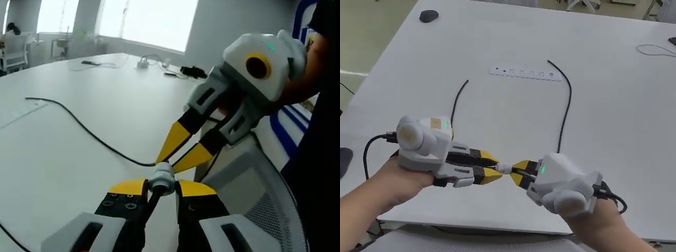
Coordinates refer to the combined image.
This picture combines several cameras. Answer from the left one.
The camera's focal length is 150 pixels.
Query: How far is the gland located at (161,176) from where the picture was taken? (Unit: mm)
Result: 113 mm.
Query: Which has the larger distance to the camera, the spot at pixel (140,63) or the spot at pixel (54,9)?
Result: The spot at pixel (54,9).
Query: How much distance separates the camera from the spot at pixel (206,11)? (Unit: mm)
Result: 1814 mm.
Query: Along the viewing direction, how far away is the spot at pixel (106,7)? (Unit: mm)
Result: 2134 mm.
